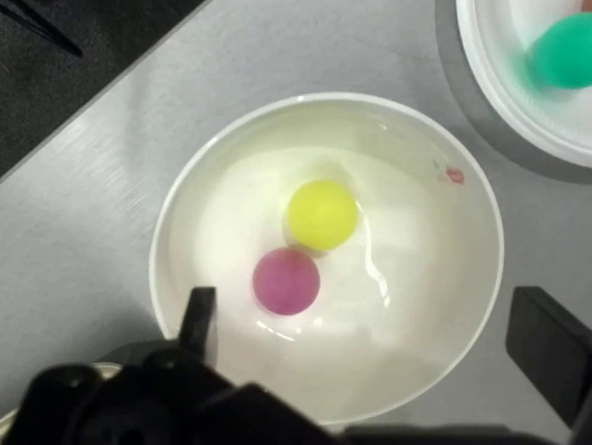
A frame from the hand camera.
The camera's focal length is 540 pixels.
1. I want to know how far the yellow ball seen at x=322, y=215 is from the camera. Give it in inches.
That's 11.6 inches.
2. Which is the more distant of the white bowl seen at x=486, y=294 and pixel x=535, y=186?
My answer is pixel x=535, y=186.
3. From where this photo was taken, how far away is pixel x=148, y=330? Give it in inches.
I'd estimate 13.9 inches.
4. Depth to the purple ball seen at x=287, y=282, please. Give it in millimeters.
Its depth is about 311 millimeters.
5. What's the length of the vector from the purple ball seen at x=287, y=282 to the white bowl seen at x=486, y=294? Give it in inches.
Just about 4.1 inches.
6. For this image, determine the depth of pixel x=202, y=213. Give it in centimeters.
Depth: 30.3 centimeters.
